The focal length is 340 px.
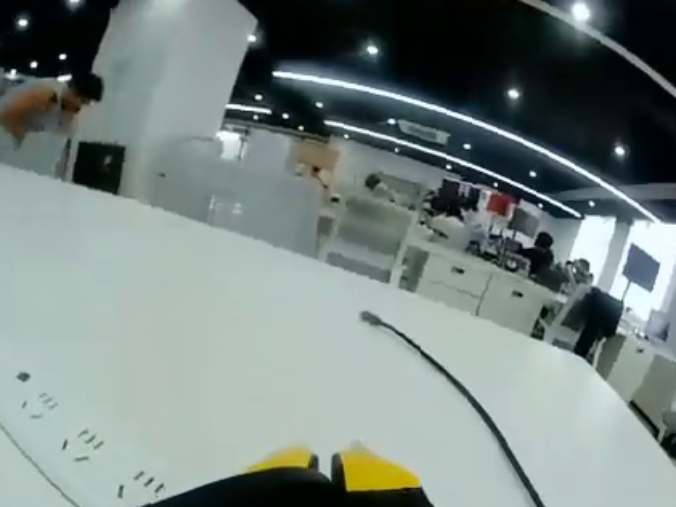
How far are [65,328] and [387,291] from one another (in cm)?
56.8

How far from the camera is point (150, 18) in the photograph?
78.86 inches

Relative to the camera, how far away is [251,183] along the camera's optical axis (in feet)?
3.01

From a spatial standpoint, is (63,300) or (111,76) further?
(111,76)

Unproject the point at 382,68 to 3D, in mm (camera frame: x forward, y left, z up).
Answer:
(4075, -621, 2511)

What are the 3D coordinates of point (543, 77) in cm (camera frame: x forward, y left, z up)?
(276.7, -217.0, 191.2)

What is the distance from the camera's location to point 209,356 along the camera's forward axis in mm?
259

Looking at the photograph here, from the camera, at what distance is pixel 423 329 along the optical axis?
0.50 metres

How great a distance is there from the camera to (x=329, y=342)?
36.1cm

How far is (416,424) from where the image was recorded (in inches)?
9.91

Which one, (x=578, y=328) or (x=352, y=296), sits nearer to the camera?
(x=352, y=296)

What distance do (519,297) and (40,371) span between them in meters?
2.18

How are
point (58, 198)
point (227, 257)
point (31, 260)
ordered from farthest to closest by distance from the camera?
1. point (58, 198)
2. point (227, 257)
3. point (31, 260)

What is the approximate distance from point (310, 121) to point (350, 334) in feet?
16.75

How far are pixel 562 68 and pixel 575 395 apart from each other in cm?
341.5

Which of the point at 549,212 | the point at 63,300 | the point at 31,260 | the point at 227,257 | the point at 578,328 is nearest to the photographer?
the point at 63,300

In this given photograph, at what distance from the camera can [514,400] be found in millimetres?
341

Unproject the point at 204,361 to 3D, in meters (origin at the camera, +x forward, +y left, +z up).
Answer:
(0.249, 0.107, -0.086)

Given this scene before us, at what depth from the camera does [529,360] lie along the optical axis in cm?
51.4

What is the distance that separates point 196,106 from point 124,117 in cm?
66.7

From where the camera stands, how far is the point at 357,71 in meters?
4.38

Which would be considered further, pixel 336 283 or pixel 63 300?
pixel 336 283

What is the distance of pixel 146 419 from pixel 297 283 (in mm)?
387
